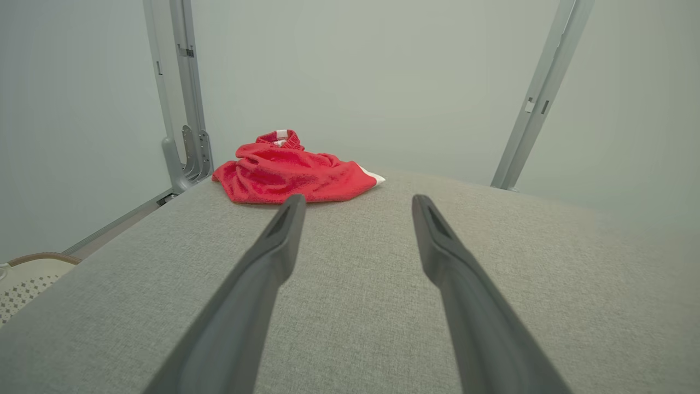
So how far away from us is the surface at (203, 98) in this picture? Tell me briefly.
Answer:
78 centimeters from the camera.
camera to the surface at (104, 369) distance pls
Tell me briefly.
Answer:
16 centimeters, roughly.
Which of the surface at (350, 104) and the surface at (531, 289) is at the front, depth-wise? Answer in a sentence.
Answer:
The surface at (531, 289) is nearer.
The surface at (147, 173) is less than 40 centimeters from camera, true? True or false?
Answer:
False.
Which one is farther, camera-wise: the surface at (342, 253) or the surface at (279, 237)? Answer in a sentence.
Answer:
The surface at (342, 253) is the more distant one.
